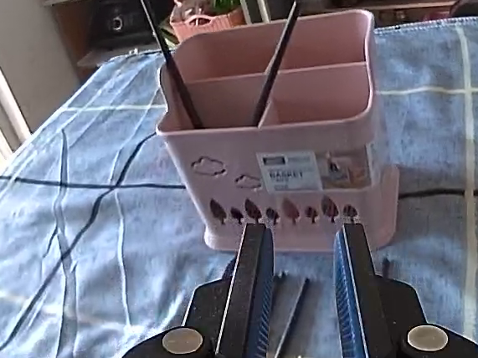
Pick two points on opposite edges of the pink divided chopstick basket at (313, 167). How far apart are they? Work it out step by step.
Real size ≈ 17.1 cm
Edge pixels: (258, 24), (293, 250)
Apparent size = √((293 - 258)² + (250 - 24)²) = 229 px
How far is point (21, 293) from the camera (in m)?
0.38
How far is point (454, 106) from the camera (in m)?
0.48
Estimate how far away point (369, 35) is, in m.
0.33
